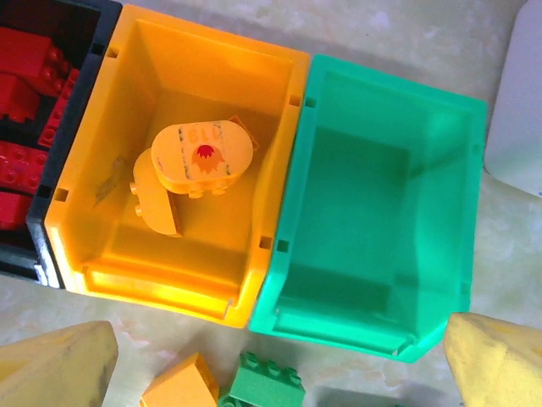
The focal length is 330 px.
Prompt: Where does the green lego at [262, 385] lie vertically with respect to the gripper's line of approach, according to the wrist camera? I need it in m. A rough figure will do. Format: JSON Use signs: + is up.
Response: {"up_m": -0.13}

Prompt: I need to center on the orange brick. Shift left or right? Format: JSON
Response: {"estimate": "left"}

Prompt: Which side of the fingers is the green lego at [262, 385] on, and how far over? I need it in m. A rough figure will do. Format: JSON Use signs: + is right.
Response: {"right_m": -0.01}

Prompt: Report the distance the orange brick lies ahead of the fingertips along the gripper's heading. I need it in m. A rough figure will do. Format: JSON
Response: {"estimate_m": 0.08}

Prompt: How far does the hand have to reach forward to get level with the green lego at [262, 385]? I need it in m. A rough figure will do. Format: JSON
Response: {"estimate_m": 0.08}

